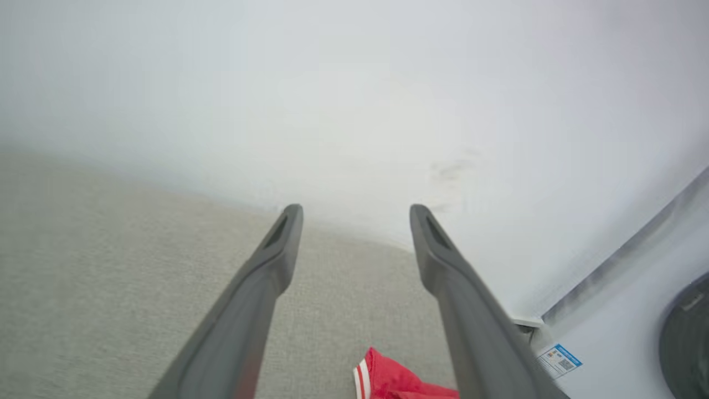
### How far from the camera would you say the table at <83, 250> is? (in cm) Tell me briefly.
The z-distance from the camera to the table at <83, 250> is 27.5 centimetres.

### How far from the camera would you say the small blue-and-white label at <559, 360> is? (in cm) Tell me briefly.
The z-distance from the camera to the small blue-and-white label at <559, 360> is 66.2 centimetres.

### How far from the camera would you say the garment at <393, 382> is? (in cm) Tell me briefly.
The z-distance from the camera to the garment at <393, 382> is 25.6 centimetres.

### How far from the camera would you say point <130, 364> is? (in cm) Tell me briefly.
The z-distance from the camera to point <130, 364> is 21.0 centimetres.

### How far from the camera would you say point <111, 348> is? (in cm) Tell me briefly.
The z-distance from the camera to point <111, 348> is 21.4 centimetres.

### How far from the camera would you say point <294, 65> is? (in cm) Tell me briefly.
The z-distance from the camera to point <294, 65> is 43.9 centimetres.

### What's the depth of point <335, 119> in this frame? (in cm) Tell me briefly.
Measured from the camera, point <335, 119> is 48.5 centimetres away.

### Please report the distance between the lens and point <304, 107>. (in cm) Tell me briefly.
Point <304, 107> is at a depth of 47.4 centimetres.

